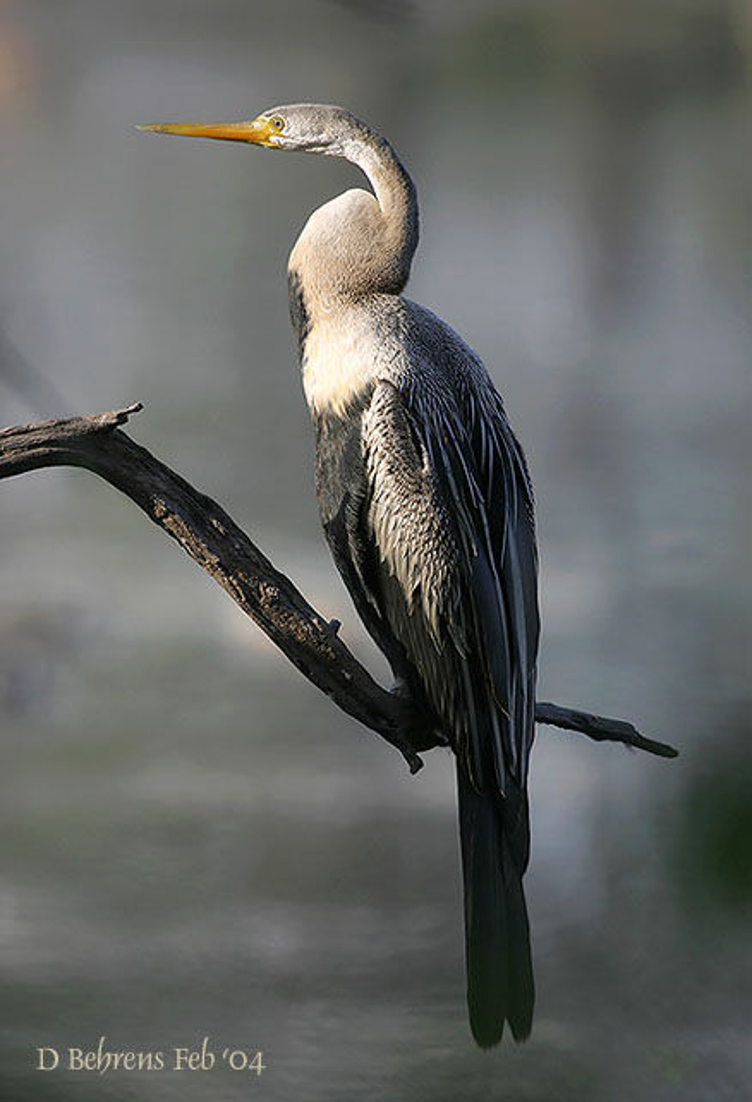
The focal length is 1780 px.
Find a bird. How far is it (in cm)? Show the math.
Location: (424, 522)
Edges: (315, 103), (527, 1030)
Apparent size = √((527 − 315)² + (1030 − 103)²) = 951 px
Actual size ≈ 61.0 cm
Depth = focal length × actual size / apparent size = 1780 × 61.0 / 951 = 114.2 cm
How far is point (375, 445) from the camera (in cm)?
113.0
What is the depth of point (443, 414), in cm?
114.4
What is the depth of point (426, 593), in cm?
112.3
